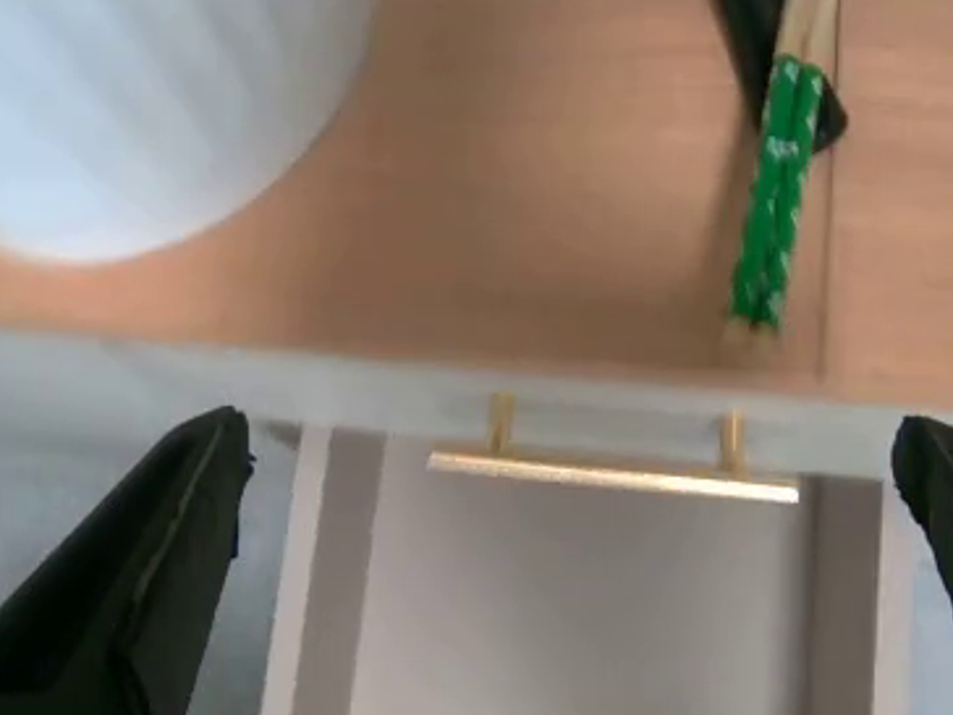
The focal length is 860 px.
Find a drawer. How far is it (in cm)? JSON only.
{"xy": [585, 692], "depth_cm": 60.7}
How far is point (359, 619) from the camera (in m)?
0.615
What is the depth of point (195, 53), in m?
0.188
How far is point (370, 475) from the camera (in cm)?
61.0
